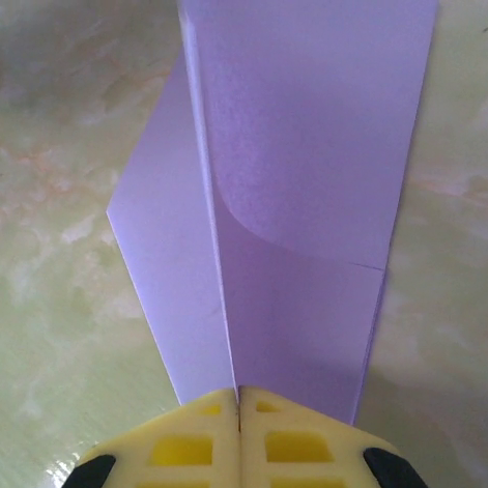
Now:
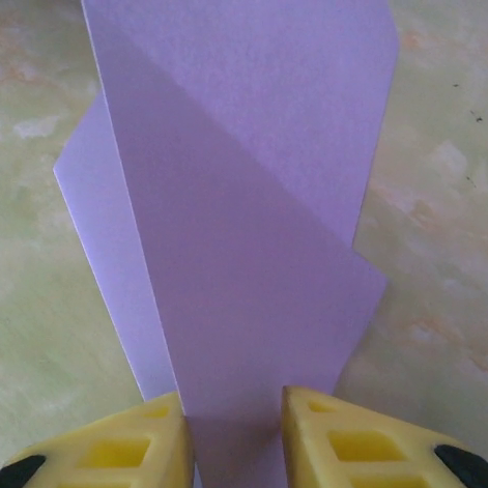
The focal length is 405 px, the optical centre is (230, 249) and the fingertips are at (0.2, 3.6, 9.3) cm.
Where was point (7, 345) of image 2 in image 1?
[89, 437]
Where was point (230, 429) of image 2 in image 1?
out of view
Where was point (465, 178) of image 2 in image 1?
out of view
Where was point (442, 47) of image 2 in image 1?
out of view
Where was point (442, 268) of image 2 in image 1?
out of view
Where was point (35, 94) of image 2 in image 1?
[72, 201]
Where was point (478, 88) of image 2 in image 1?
out of view
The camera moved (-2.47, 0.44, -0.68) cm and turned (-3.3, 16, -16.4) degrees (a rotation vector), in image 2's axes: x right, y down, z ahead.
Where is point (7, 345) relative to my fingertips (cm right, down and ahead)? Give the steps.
In image 1: (89, 437)
Lens distortion: small
Without the rotation = (89, 437) rotated by (3.3, -16, 16.4) degrees = (-104, 368)
Parallax in x = -104 - 7 = -111 px
Pixels from centre = -104 - 230 = -334 px
Depth = (focal length * move right - pixels from centre * move ahead) / parallax = (405 * (-2.47) - (-334) * (-0.68)) / (-111) = (-1000.35 - 227.12) / (-111) = -1227.47 / (-111) = 11.1 cm
Right of the camera = (x - centre x) * depth / focal length = (7 - 230) * 11.1 / 405 = -6.1 cm
Down from the camera = (y - centre y) * depth / focal length = (345 - 249) * 11.1 / 405 = 2.6 cm
From the fingertips = (right, down, depth) - fingertips = (-6.1, 2.6, 11.1) - (0.2, 3.6, 9.3) = (-6.3, -1.0, 1.8) cm
Would closing now pinch that exact spot? no
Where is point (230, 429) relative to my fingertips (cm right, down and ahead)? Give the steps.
In image 1: out of view, so can't triangulate
Estimated depth: about 8.6 cm
Right of the camera = (x - centre x) * depth / focal length = (230 - 230) * 8.6 / 405 = 0.0 cm
Down from the camera = (y - centre y) * depth / focal length = (429 - 249) * 8.6 / 405 = 3.8 cm
From the fingertips = (right, down, depth) - fingertips = (0.0, 3.8, 8.6) - (0.2, 3.6, 9.3) = (-0.2, 0.2, -0.7) cm
Would closing now pinch that exact spot? yes
